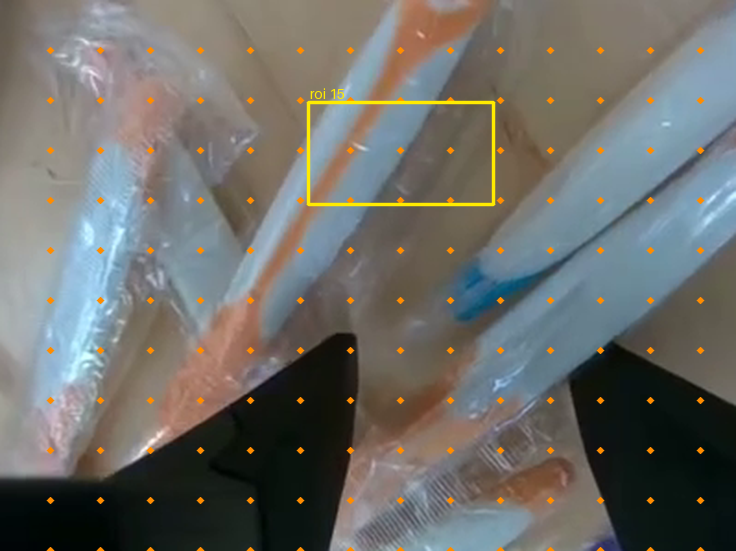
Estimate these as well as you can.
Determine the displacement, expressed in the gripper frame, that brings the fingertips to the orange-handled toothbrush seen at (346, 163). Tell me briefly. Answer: 19 mm to the left, 39 mm up and 15 mm back, relative to the hand.
